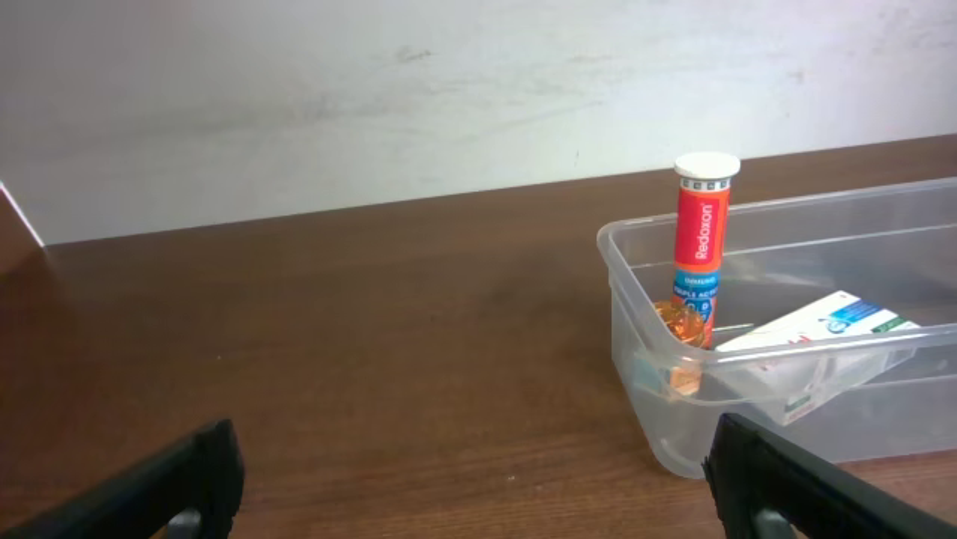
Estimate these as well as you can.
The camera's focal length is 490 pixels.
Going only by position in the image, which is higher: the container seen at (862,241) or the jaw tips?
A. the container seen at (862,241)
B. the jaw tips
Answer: A.
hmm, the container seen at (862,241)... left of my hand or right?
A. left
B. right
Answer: B.
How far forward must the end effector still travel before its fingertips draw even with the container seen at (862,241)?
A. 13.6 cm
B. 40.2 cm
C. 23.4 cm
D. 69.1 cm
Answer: C.
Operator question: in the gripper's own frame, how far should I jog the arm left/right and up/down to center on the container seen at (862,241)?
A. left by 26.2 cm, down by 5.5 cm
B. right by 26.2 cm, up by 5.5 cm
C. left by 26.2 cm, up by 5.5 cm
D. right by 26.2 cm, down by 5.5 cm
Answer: D.
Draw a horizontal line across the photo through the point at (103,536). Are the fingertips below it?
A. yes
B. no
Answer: B.
